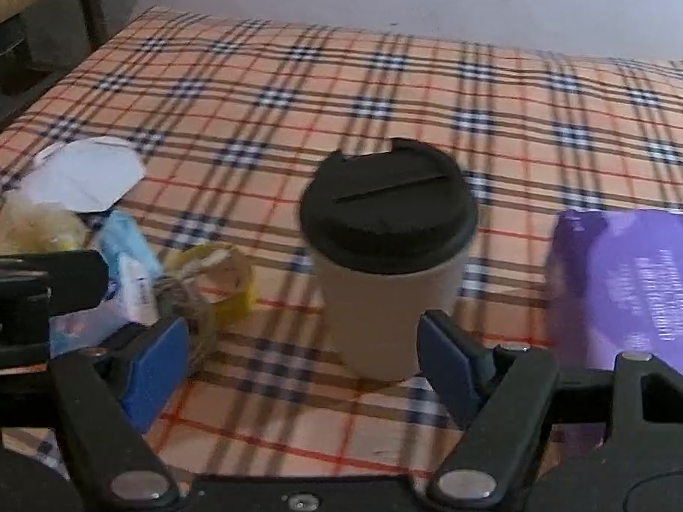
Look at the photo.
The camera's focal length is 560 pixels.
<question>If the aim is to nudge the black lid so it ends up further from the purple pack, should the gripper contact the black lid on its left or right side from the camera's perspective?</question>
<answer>right</answer>
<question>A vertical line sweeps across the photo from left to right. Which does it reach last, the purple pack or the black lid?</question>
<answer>the purple pack</answer>
